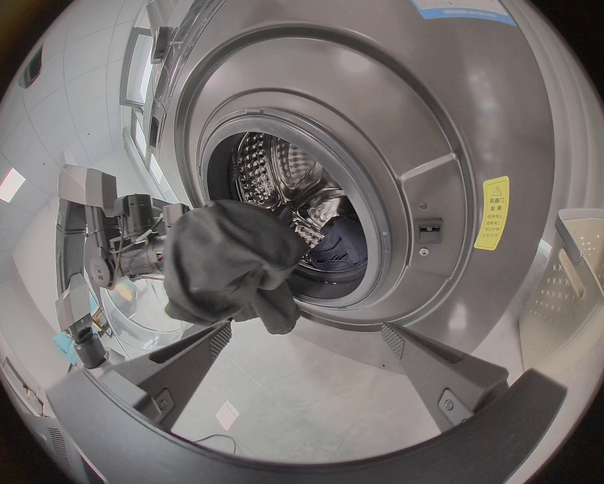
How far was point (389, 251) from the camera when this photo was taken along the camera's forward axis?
0.14m

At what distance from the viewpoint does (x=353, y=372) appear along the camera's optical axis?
15.43 inches

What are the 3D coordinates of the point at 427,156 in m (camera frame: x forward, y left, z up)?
(0.080, -0.078, 0.053)

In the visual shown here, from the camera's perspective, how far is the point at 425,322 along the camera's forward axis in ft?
0.53

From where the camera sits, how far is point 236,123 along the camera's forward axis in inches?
5.24

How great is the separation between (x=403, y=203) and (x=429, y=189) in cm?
2.2

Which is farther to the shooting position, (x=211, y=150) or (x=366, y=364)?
(x=366, y=364)

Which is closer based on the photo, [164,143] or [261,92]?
[261,92]

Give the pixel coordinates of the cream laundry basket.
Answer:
(567,283)

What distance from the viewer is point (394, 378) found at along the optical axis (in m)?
0.33

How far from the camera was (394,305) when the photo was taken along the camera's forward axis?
18.2cm

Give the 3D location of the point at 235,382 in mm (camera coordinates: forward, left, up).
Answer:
(479, 262, -545)

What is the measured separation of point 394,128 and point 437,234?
0.271ft

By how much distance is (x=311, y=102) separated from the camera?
97 mm

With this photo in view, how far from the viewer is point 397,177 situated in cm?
10.1

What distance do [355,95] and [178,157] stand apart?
31.3 cm

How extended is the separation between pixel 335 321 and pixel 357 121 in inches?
12.80

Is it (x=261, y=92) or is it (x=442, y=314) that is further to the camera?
(x=442, y=314)
